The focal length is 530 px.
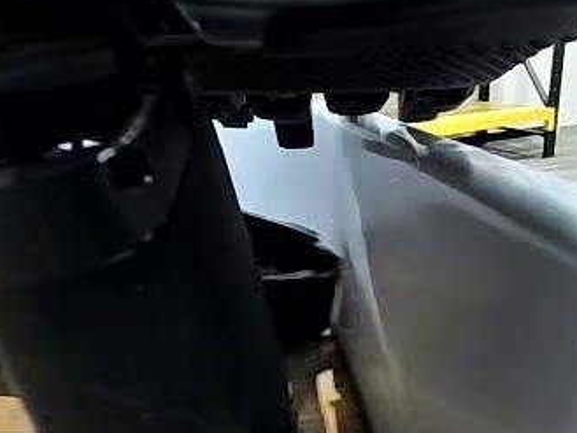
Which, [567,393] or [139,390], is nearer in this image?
[139,390]

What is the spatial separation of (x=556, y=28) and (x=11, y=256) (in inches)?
2.52

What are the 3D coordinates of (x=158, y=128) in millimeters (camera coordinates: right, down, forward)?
(-14, -9, 57)

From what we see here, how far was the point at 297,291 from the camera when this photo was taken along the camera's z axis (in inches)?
7.20

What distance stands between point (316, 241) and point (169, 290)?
0.425 feet

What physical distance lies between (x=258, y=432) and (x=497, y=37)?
0.196 feet

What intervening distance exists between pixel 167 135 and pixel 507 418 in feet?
0.402

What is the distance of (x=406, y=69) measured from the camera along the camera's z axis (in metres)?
0.068

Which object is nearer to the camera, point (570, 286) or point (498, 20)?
point (498, 20)

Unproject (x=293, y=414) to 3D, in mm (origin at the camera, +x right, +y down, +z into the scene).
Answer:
(1, 32, 85)

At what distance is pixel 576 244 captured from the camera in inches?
4.56

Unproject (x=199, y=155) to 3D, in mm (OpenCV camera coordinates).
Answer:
(-10, -7, 61)

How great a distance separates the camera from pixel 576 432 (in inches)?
4.14

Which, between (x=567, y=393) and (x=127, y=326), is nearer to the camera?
(x=127, y=326)

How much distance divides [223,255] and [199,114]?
0.056 ft

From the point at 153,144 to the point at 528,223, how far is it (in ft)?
0.337

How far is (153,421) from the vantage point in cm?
6.6

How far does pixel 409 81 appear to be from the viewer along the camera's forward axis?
0.239ft

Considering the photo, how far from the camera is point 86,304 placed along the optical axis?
0.058 m

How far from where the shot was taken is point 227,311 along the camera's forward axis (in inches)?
2.62

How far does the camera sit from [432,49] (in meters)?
0.061
